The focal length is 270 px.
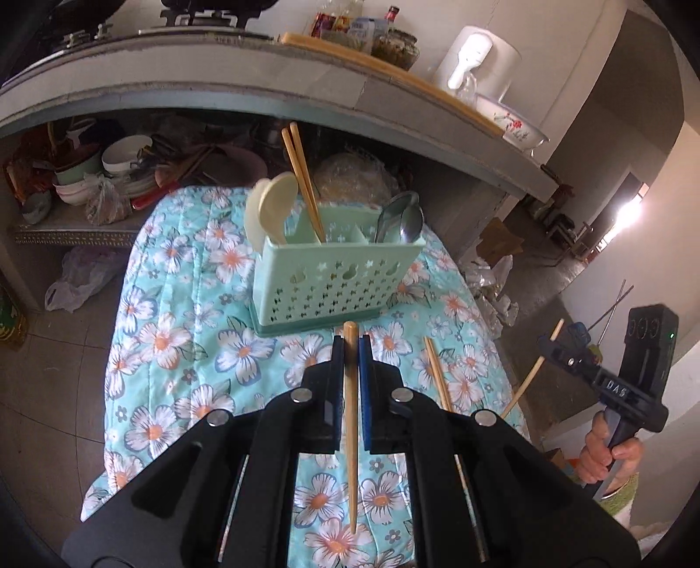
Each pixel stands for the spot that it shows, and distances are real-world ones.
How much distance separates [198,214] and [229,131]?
17.37 inches

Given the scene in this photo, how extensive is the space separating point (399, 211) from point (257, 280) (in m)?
0.181

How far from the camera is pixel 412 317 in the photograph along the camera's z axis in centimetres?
40.1

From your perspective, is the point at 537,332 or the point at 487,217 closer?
the point at 487,217

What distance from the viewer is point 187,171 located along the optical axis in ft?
1.582

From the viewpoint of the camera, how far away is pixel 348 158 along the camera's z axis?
0.618 meters

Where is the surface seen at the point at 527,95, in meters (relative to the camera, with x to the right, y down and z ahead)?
(0.828, -0.859, 0.842)

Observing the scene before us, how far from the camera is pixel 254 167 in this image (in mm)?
614

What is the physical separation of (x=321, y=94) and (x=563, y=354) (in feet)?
1.362

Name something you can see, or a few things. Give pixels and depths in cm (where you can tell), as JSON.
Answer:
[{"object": "floral quilted cloth", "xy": [175, 306], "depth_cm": 27.3}, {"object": "wooden chopstick", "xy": [352, 437]}, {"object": "flowered bowl", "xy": [512, 122], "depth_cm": 44.1}, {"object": "grey counter", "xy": [263, 74], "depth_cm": 25.9}, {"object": "mint-green perforated utensil caddy", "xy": [337, 280], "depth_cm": 28.9}]

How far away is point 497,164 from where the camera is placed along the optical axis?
0.464 m

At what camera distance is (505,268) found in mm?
1406

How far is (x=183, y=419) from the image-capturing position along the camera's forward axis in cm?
20.5

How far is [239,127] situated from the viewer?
2.204 ft

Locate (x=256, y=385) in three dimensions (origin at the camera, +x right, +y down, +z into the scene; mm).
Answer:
(-103, 117, 262)

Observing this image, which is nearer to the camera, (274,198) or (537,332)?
(274,198)

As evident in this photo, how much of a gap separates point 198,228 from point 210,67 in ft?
0.782

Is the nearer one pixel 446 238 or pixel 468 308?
pixel 468 308
